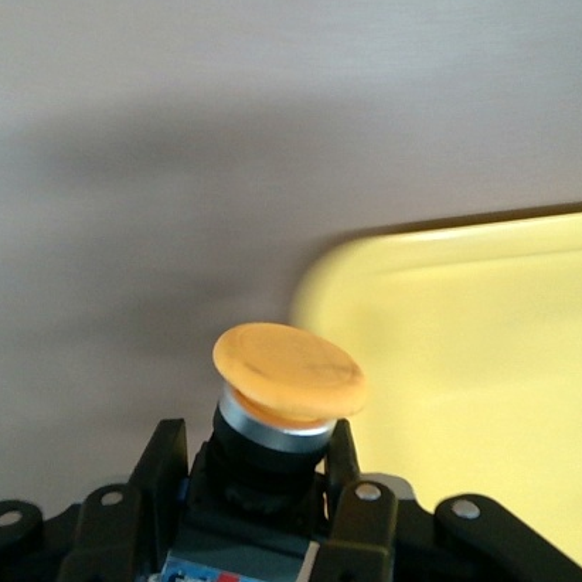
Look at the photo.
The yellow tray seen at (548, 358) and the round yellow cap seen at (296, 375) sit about 0.170m from each other.
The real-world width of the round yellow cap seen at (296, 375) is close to 0.038m.
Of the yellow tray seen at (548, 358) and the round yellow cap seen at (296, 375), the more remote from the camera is the yellow tray.
